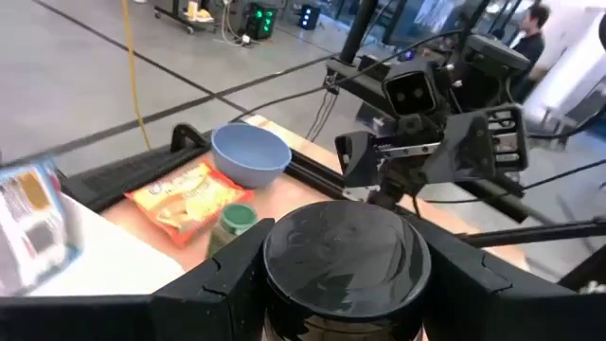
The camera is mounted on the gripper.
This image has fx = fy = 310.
Prompt: Quick one: the spot at pixel (228, 109) or the spot at pixel (409, 294), which is farther out from the camera?
Response: The spot at pixel (228, 109)

Prompt: Estimate depth: the green-capped container at pixel (237, 220). [centimeters] Round it. Don't use digits.
Response: Thirty-six centimetres

Prompt: What's the range from the camera to the spot at pixel (182, 98), in centimeters? Round it. Don't use digits.
Response: Two hundred forty centimetres

Prompt: I'd like to know which is nearer the camera: the spot at pixel (350, 326) or the spot at pixel (175, 58).
Response: The spot at pixel (350, 326)

Prompt: Depth reading at the spot at pixel (584, 70), in centimeters? Round it. Don't use digits.
Response: Three hundred sixty-eight centimetres

